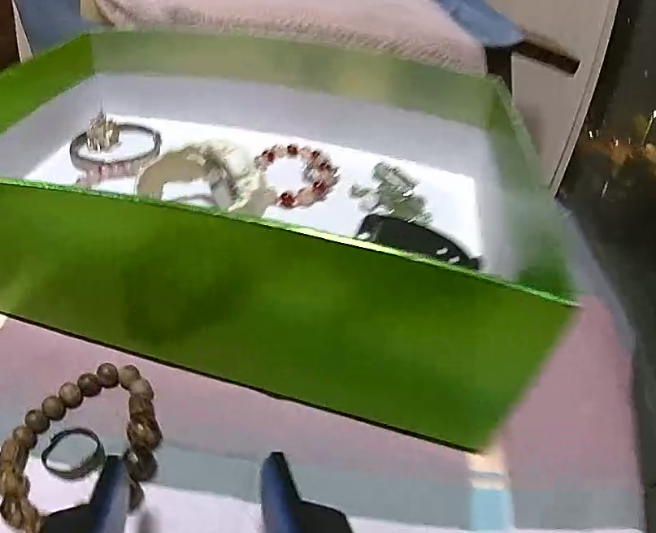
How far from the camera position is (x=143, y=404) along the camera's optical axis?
0.155 m

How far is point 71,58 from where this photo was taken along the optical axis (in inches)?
11.19

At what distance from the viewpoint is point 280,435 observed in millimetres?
162

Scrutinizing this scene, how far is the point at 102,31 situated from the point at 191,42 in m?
0.067

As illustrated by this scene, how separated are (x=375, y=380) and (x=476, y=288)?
0.162ft

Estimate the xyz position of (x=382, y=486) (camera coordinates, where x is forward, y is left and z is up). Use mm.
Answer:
(154, -21, -71)

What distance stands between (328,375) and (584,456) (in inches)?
4.38

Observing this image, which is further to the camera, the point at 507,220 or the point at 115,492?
the point at 507,220

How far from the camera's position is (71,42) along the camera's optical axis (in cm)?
28.0

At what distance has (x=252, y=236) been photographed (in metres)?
0.131

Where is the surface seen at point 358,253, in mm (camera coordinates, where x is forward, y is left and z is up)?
(127, -8, 3)

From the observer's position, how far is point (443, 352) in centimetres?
14.2

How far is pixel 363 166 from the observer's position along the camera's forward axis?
30.2 cm

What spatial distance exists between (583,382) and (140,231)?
0.189 meters

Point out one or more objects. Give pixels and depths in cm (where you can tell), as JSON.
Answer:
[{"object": "brown wooden bead bracelet", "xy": [73, 392]}, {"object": "dark ring", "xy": [73, 453]}, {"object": "green box", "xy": [203, 295], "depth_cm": 14.9}, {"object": "red bead bracelet", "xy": [297, 173]}]

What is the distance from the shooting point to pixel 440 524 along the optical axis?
0.479 feet

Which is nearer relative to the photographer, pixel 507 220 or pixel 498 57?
pixel 507 220
